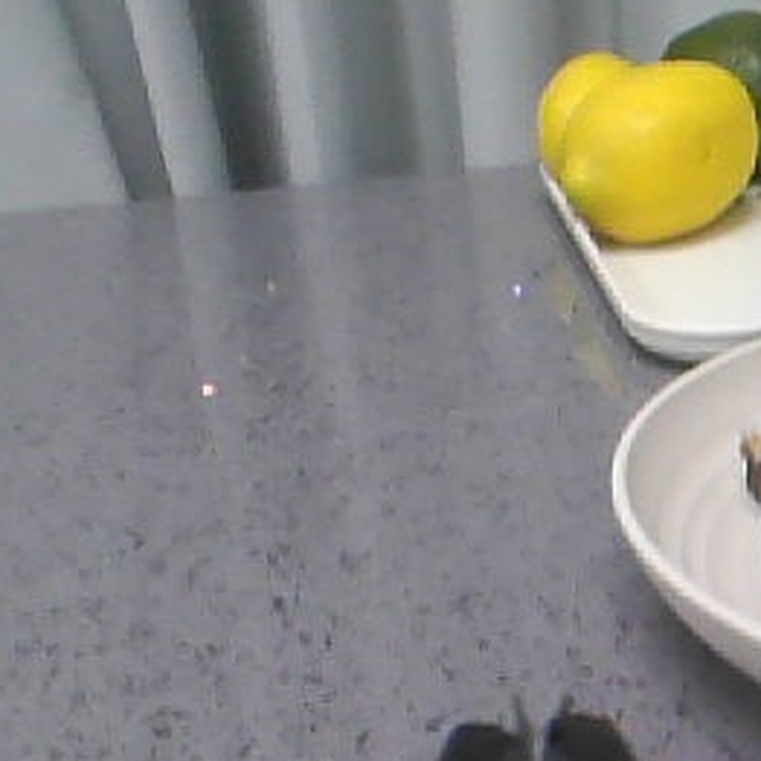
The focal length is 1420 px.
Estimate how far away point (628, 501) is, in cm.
28.6
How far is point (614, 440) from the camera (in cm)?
38.3
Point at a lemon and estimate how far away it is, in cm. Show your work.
Location: (657, 155)
Edges: (564, 152), (756, 152)
Span in pixels = 756 − 564 = 192 px
Actual span ≈ 7.3 cm
Distance = focal length × actual span / span in pixels = 1420 × 7.3 / 192 = 54.0 cm
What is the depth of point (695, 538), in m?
0.308
